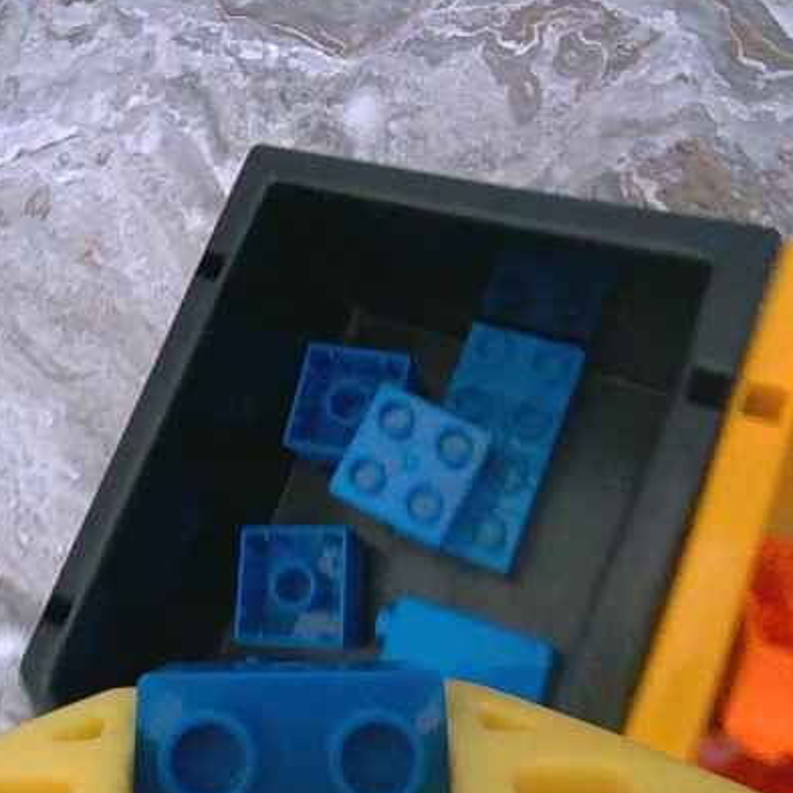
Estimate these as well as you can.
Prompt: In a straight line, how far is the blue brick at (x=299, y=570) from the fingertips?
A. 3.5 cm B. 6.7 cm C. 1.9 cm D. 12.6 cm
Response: D

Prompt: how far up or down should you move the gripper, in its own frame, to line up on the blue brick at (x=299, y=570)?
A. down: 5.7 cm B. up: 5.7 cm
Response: A

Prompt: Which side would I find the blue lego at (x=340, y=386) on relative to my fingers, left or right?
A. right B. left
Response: A

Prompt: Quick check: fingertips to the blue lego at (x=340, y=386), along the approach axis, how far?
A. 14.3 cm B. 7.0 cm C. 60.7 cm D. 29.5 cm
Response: A

